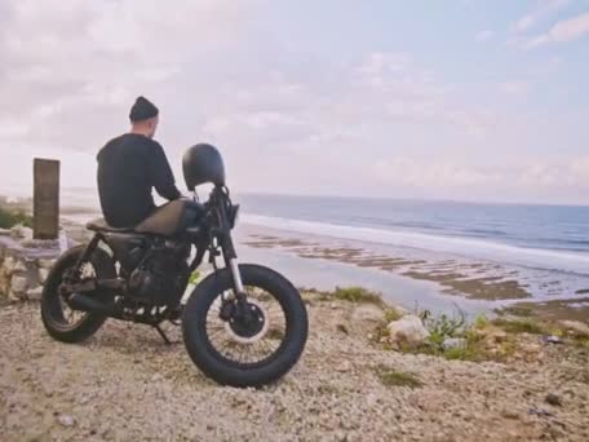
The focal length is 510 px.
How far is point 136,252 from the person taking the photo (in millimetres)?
4474

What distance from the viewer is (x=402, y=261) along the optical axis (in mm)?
23980

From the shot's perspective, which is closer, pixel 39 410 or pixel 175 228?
pixel 39 410

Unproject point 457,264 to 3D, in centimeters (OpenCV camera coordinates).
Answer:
(764, 203, 2403)

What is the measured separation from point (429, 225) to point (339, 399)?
53.1 m

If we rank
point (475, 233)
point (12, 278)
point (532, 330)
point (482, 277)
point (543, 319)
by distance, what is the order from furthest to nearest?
point (475, 233)
point (482, 277)
point (543, 319)
point (532, 330)
point (12, 278)

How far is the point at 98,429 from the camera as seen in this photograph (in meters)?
3.18

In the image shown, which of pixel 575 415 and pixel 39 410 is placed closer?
pixel 39 410

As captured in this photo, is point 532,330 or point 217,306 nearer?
point 217,306

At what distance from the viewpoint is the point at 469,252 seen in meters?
29.3

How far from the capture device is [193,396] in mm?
3779

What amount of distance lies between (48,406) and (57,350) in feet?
4.21

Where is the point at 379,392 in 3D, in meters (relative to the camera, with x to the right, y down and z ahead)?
(0.70, 1.43, 4.25)

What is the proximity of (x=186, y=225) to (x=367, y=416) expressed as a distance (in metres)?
2.10

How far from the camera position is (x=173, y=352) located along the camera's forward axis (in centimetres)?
479

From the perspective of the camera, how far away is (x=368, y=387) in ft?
14.3

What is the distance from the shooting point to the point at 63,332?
484cm

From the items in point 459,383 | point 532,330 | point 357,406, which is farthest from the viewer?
point 532,330

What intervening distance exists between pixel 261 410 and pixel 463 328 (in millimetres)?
6531

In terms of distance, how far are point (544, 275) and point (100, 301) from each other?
21.8 meters

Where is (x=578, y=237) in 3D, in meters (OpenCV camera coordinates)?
(25.71, 1.47, 46.91)

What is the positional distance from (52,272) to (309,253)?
67.1 feet

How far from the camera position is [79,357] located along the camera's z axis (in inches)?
175
